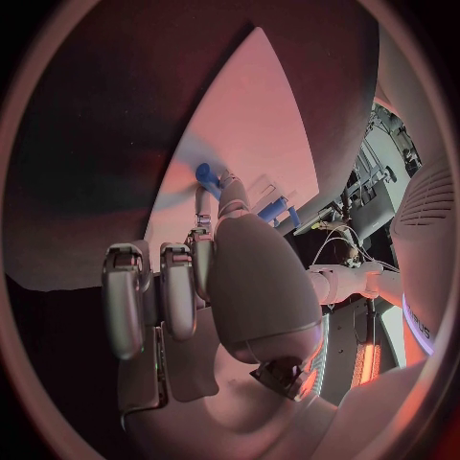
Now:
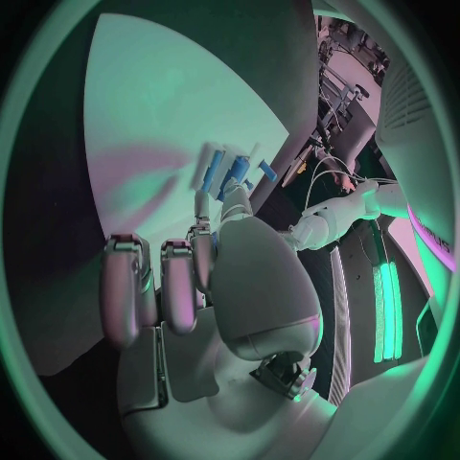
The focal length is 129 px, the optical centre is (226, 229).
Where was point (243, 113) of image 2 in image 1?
[296, 164]
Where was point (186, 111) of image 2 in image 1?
[265, 145]
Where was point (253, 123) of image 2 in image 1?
[299, 174]
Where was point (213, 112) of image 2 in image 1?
[279, 154]
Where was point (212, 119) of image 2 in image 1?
[276, 159]
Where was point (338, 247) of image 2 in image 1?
[329, 315]
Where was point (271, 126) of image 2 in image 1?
[309, 182]
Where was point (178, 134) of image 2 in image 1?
[252, 158]
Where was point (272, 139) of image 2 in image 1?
[306, 192]
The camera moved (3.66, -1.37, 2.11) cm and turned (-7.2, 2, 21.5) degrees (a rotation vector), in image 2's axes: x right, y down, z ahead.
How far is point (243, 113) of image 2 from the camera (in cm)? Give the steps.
Match in image 1: (296, 164)
Lens distortion: too large to triangulate
Depth by eye ≈ 13.0 cm
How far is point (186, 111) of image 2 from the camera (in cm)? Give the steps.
Match in image 1: (265, 145)
Lens distortion: too large to triangulate
Depth by eye ≈ 8.3 cm
